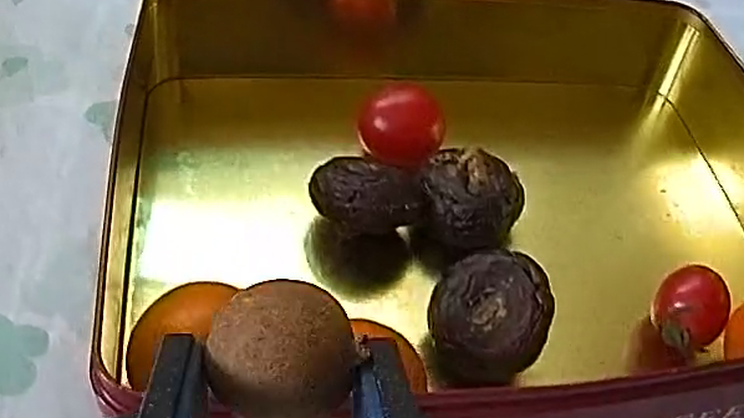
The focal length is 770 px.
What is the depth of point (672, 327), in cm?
21.7
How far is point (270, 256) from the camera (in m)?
0.25
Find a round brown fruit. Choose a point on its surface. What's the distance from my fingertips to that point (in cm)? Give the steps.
Where the fingertips would meet: pixel (275, 360), depth ~ 13.1 cm
Round brown fruit: pixel (281, 341), depth ~ 11.1 cm
Ahead = object depth - fingertip depth = 11.1 - 13.1 = -2.0 cm
Right of the fingertips ~ 0.1 cm
Down from the fingertips ~ -0.8 cm
Straight-line distance = sqrt(ahead**2 + right**2 + down**2) = sqrt((-2.0)**2 + 0.1**2 + (-0.8)**2) = 2.2 cm
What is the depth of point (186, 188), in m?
0.27
